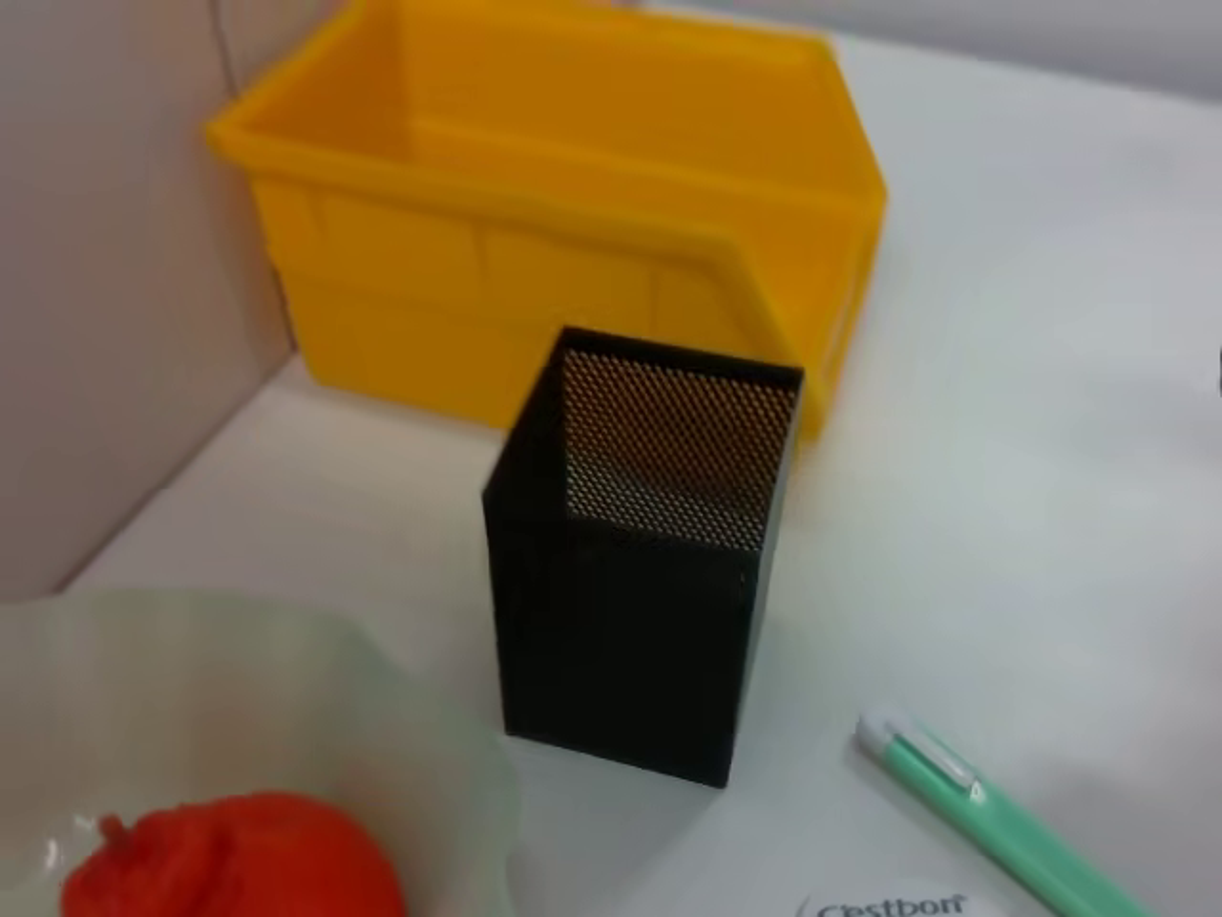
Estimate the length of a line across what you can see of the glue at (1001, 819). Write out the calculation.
Real span ≈ 1.7 cm
Edges: (978, 847), (1016, 802)
Apparent span = √((1016 − 978)² + (847 − 802)²) = 59 px
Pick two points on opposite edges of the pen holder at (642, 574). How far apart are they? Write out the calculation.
Real span ≈ 12.9 cm
Edges: (586, 753), (661, 345)
Apparent span = √((661 − 586)² + (753 − 345)²) = 415 px
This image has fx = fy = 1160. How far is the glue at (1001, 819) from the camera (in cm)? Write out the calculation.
Depth = focal length × real span / apparent span = 1160 × 1.7 / 59 = 33.4 cm
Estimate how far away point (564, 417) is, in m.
0.356
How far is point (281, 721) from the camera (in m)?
0.339
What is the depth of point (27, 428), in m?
0.372
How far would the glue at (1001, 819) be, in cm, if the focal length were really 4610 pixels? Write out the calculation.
Depth = focal length × real span / apparent span = 4610 × 1.7 / 59 = 132.8 cm
